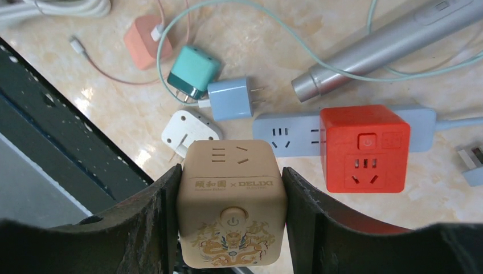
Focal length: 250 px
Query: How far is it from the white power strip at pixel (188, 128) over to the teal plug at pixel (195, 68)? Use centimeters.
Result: Around 7.1 cm, point to point.
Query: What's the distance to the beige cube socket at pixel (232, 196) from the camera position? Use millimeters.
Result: Close to 117 mm.
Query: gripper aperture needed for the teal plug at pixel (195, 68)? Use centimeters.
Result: 4.2 cm
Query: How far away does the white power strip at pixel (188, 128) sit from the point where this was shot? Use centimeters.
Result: 28.9 cm, roughly.
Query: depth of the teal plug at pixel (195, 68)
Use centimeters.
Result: The depth is 25.4 cm.
